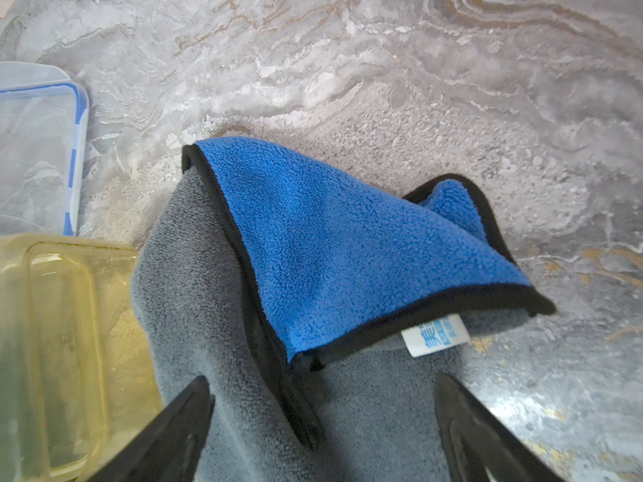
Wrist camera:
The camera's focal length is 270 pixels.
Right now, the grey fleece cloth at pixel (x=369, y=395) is 7 cm from the gripper tips.
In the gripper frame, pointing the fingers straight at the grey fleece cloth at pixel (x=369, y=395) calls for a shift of 2 cm right and 6 cm down.
